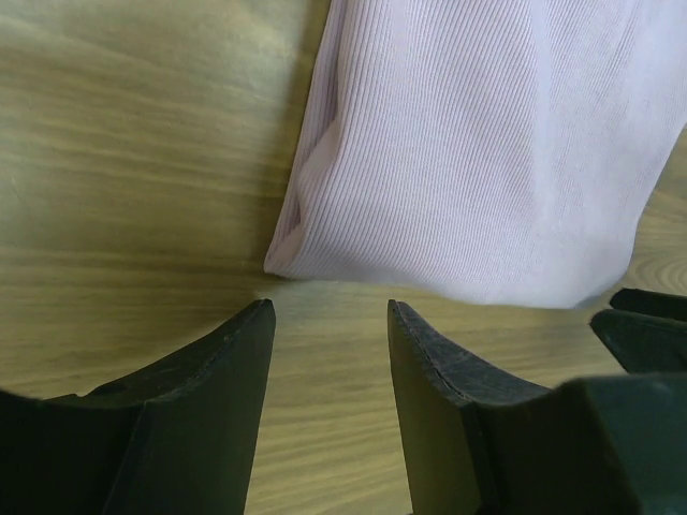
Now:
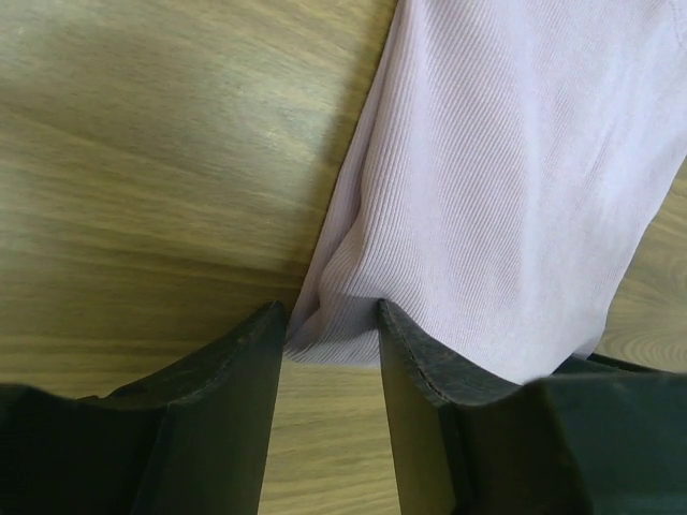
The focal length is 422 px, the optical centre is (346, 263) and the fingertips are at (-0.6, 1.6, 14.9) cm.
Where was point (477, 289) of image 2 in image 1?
[482, 193]
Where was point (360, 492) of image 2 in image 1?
[373, 419]
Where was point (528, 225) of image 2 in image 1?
[540, 119]
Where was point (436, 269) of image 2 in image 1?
[430, 173]
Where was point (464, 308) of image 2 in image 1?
[468, 214]
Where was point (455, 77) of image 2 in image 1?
out of view
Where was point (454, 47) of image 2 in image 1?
out of view
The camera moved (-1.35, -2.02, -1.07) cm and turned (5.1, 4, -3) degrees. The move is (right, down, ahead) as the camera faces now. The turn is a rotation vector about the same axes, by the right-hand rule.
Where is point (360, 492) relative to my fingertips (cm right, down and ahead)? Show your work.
Match in image 1: (373, 419)
Lens distortion: small
With the camera's turn undone = (373, 419) rotated by (-5.1, -4, 3) degrees = (334, 463)
Disparity in y = 463 − 492 = -29 px
Pixels from centre = 463 − 263 = 200 px
Depth = (focal length × move down − pixels from centre × move ahead) / disparity = (422 × (-2.02) − 200 × (-1.07)) / (-29) = (-852.44 − (-214)) / (-29) = -638.44 / (-29) = 22.0 cm
Right of the camera ≈ 0.7 cm
Down from the camera ≈ 12.1 cm
Offset = (right, down, depth) − fingertips = (0.7, 12.1, 22.0) − (-0.6, 1.6, 14.9) = (1.3, 10.5, 7.1) cm
Between the fingers? no
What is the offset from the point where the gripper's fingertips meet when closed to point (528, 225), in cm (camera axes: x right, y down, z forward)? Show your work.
Match in image 1: (540, 119)
Lens distortion: small
With the camera's turn undone = (540, 119) rotated by (-5.1, -4, 3) degrees = (507, 172)
Disparity in y = 172 − 225 = -53 px
Pixels from centre = 172 − 263 = -91 px
Depth = (focal length × move down − pixels from centre × move ahead) / disparity = (422 × (-2.02) − (-91) × (-1.07)) / (-53) = (-852.44 − 97.37) / (-53) = -949.81 / (-53) = 17.9 cm
Right of the camera = (x − centre x) × depth / focal length = (528 − 346) × 17.9 / 422 = 7.7 cm
Down from the camera = (y − centre y) × depth / focal length = (225 − 263) × 17.9 / 422 = -1.6 cm
Offset = (right, down, depth) − fingertips = (7.7, -1.6, 17.9) − (-0.6, 1.6, 14.9) = (8.3, -3.2, 3.0) cm
Between the fingers? no
